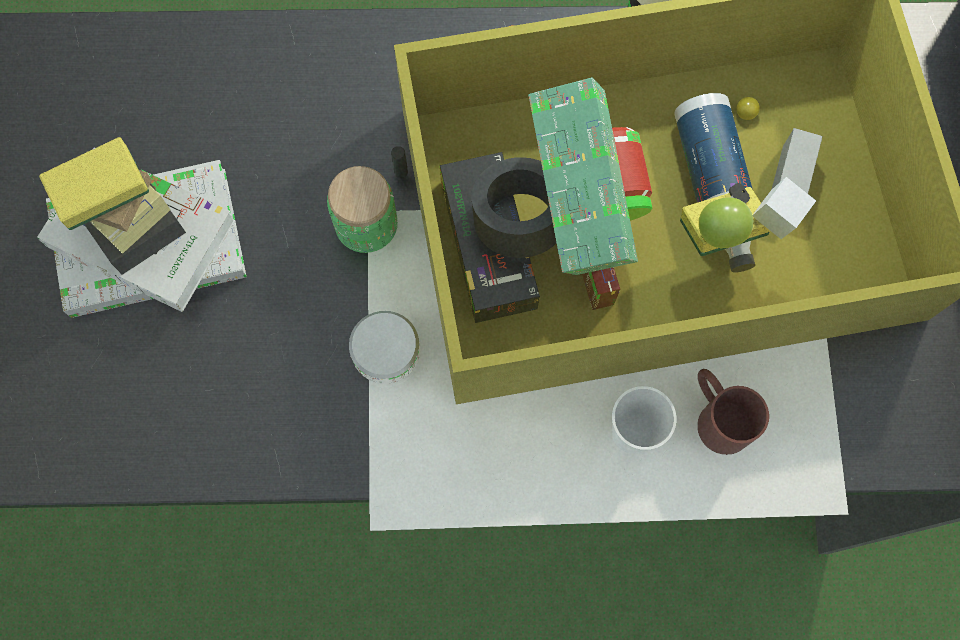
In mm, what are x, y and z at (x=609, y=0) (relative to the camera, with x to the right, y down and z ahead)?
(292, -721, 2546)

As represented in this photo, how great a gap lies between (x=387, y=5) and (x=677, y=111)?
1.276 meters

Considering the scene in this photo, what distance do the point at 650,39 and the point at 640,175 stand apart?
0.204m

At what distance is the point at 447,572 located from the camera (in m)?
2.198

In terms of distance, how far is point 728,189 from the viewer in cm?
137.7

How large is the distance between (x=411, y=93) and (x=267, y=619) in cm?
125.2

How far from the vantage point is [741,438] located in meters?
1.362

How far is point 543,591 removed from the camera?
7.181 ft

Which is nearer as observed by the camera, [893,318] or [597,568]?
[893,318]

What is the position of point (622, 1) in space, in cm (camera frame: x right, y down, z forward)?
(32.2, -71.9, 254.6)

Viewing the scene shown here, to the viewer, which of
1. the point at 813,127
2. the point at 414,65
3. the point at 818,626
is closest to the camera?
the point at 414,65

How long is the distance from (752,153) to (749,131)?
1.23 inches

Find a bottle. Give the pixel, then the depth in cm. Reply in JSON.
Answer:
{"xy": [714, 156], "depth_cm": 139.0}

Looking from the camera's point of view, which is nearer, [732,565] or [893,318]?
[893,318]

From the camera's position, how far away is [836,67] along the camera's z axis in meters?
1.501

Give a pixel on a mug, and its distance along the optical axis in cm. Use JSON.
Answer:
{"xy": [730, 416], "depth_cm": 136.9}

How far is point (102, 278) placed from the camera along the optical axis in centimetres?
138.8

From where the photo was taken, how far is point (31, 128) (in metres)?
1.475

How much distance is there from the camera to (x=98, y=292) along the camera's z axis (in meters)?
1.383
